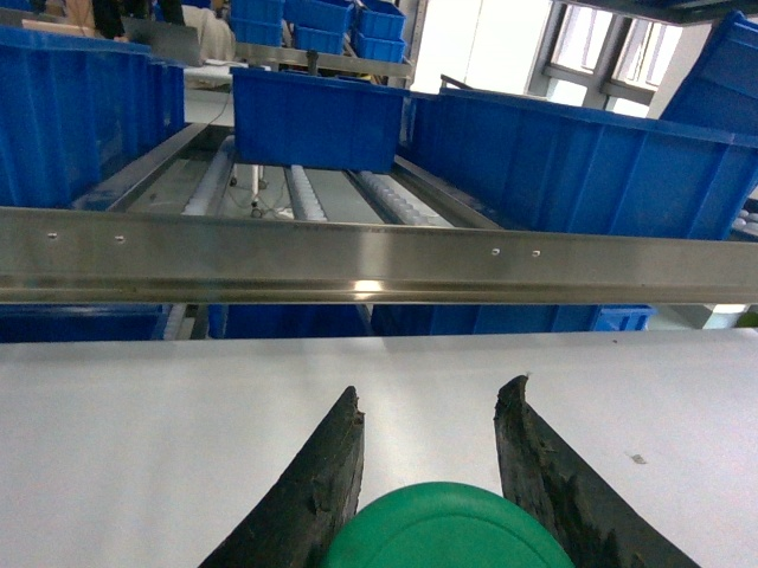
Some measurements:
Question: Is the green button at a larger or smaller distance from the camera than the large blue container seen at (293, 118)? Say farther or closer.
Answer: closer

Question: The green button is where the large blue container seen at (293, 118) has to end up. Which way does it move, left or right?
Answer: right

Question: On screen, must the large blue container seen at (293, 118) move down or up to reach the green button?
Answer: down

